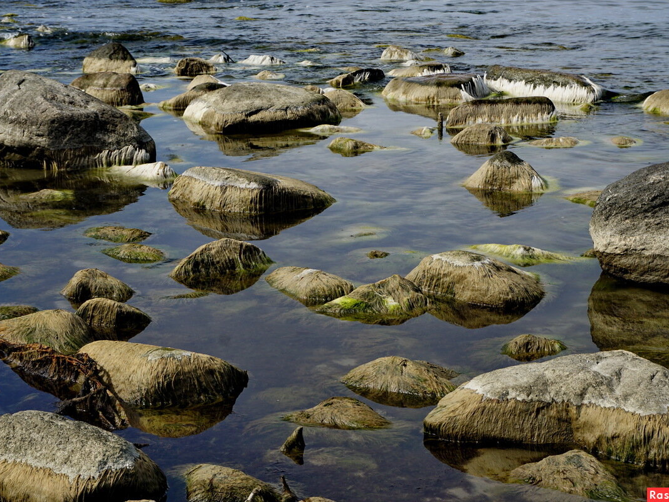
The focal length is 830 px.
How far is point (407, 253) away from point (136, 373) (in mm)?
3706

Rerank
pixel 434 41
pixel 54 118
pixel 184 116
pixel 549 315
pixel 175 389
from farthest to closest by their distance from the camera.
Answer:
1. pixel 434 41
2. pixel 184 116
3. pixel 54 118
4. pixel 549 315
5. pixel 175 389

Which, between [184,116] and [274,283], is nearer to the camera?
[274,283]

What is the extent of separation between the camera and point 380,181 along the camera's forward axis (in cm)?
1155

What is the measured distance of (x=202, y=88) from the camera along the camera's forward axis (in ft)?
56.8

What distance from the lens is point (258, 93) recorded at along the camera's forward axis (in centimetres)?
1509

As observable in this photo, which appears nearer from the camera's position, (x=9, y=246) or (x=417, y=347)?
(x=417, y=347)

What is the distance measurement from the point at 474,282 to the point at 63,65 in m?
19.0

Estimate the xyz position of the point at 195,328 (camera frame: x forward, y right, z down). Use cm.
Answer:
(686, -115, 64)

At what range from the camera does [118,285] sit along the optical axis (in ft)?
24.3

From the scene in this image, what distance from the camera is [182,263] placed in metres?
7.95

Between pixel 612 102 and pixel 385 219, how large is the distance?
9.76 metres

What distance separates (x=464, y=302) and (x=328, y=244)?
80.3 inches

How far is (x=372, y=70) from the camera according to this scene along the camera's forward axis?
2096cm

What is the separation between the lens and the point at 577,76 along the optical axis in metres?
18.1

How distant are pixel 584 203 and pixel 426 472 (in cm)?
631

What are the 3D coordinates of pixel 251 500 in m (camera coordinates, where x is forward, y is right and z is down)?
(4.40, -0.44, 1.32)

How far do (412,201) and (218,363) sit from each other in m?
5.25

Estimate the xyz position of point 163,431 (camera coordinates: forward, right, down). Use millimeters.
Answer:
(5319, -1098, 1156)

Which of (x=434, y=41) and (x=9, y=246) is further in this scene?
(x=434, y=41)

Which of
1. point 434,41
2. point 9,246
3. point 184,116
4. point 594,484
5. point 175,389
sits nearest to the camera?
point 594,484

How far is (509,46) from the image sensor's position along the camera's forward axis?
2636 centimetres

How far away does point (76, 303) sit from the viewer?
23.9 feet
